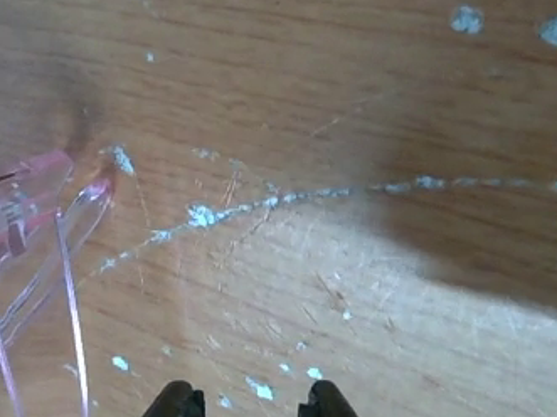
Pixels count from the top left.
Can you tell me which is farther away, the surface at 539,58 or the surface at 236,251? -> The surface at 236,251.
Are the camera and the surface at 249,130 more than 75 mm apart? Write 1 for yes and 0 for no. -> 1
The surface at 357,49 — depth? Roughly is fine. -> 102 mm.
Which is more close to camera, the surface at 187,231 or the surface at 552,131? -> The surface at 552,131.
